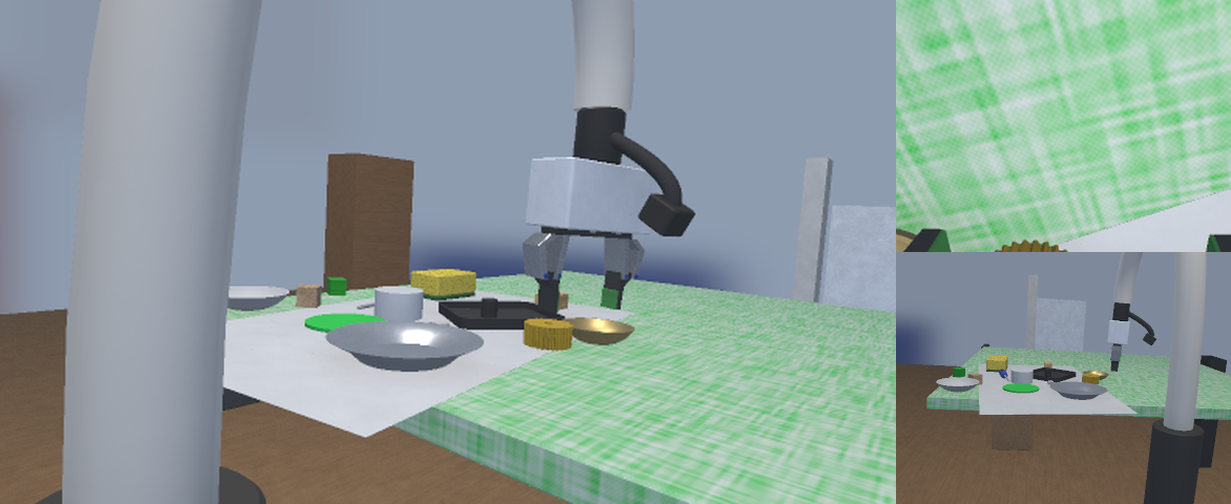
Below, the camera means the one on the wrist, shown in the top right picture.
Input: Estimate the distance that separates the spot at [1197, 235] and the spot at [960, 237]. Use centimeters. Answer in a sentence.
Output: Taking depth into account, the spot at [1197, 235] and the spot at [960, 237] are 11.6 cm apart.
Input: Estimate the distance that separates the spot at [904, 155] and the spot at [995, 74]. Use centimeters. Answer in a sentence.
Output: Taking depth into account, the spot at [904, 155] and the spot at [995, 74] are 5.5 cm apart.
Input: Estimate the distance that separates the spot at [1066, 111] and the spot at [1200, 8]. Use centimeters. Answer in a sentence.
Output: Taking depth into account, the spot at [1066, 111] and the spot at [1200, 8] are 6.2 cm apart.
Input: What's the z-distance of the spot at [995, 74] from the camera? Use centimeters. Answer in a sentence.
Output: The distance from the camera to the spot at [995, 74] is 13.9 cm.
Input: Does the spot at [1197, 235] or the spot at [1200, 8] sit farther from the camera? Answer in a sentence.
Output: Depth comparison of the spot at [1197, 235] and the spot at [1200, 8]: the farther is the spot at [1197, 235].
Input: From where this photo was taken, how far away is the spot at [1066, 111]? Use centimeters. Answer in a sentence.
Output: The z-distance from the camera to the spot at [1066, 111] is 14.2 cm.
